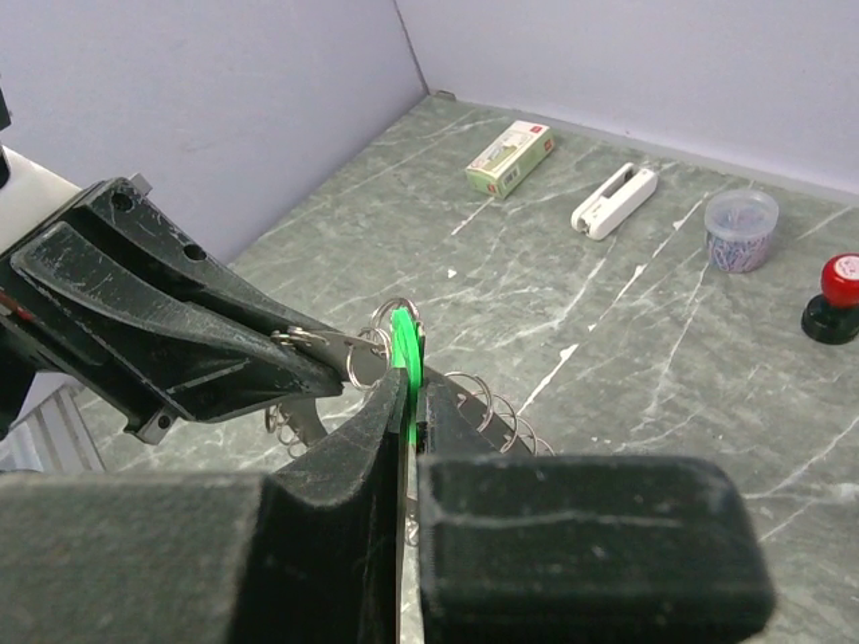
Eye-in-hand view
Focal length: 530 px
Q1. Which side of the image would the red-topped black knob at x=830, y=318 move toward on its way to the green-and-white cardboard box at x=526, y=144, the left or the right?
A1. left

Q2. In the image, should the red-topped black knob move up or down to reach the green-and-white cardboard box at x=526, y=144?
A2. up

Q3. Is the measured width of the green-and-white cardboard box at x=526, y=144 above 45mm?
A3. yep

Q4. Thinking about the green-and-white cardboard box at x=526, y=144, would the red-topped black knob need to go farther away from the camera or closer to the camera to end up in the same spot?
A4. farther

